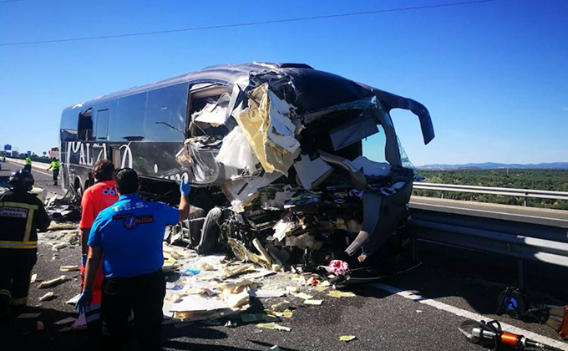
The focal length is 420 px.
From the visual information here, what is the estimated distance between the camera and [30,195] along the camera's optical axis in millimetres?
4867

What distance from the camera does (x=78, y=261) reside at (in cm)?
724

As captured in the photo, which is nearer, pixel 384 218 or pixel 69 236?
pixel 384 218

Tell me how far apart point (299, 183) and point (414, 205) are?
1132 cm

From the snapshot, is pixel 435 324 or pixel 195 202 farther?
pixel 195 202

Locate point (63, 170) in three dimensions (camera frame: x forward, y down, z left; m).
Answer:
(15.64, -0.17, 8.16)

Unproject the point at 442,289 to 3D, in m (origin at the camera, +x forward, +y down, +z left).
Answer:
(5.34, 1.44, -1.99)

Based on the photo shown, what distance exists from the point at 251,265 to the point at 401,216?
2384 millimetres

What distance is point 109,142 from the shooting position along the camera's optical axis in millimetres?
11078

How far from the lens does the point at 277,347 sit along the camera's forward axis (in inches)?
147

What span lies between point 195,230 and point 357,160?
3.25 m

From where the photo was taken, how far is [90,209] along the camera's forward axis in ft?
13.7

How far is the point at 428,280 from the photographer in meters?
5.76

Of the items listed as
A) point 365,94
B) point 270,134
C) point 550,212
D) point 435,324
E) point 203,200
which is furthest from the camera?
point 550,212

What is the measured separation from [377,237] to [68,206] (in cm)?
1028

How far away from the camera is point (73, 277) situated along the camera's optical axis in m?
6.23

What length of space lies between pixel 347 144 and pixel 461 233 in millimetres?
2003

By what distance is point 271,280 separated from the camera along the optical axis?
231 inches

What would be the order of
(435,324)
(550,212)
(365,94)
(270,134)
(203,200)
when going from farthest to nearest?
(550,212) → (203,200) → (365,94) → (270,134) → (435,324)

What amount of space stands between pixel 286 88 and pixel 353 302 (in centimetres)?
291

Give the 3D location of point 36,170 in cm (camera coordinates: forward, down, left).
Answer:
(4291, -47, 2508)

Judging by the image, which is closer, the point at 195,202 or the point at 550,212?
the point at 195,202

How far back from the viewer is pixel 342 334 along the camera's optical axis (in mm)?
4051
